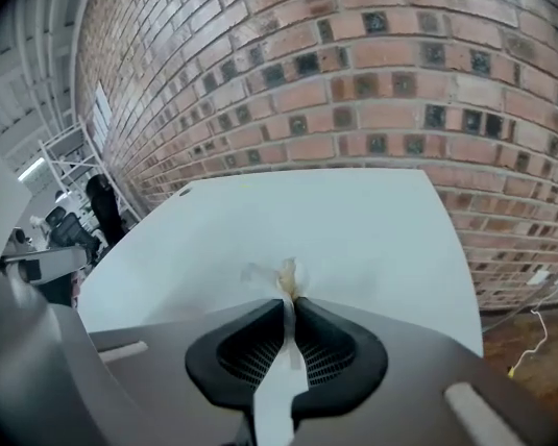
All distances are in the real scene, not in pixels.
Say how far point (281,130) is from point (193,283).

Best guess: 36.8 centimeters.

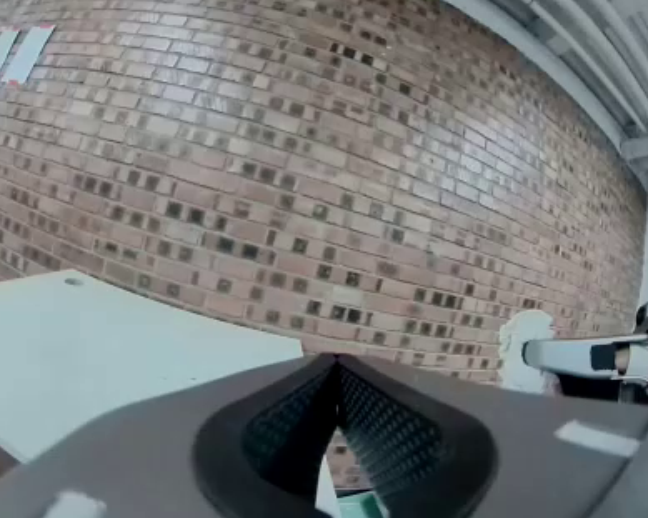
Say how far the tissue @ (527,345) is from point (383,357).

Best guess: 74.0 centimeters.

